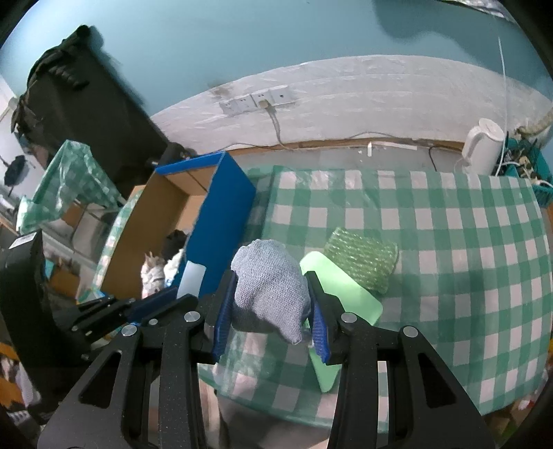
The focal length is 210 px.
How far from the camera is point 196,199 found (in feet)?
1.64

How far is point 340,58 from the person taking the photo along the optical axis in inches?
21.25

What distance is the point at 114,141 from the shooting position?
853mm

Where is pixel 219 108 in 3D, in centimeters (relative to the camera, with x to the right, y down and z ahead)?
(-22.6, -55.6, 89.7)

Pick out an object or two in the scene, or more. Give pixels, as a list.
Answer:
- dark cabinet [86,104]
- white kettle [482,145]
- checked tablecloth [449,259]

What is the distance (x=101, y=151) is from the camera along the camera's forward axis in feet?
2.60

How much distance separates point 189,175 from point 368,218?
364 millimetres

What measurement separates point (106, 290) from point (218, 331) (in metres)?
0.42

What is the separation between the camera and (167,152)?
1.09m

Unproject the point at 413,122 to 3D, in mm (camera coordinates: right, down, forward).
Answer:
(601, -420, 650)

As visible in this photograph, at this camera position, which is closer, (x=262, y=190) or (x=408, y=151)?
(x=262, y=190)

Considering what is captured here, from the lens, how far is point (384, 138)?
783mm

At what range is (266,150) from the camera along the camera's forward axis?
1.07 metres

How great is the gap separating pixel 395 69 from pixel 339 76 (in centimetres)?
21.8

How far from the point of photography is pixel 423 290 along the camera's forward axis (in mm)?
234

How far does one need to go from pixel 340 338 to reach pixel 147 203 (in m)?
0.48

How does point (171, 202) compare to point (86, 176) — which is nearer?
point (171, 202)

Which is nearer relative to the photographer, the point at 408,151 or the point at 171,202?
the point at 171,202
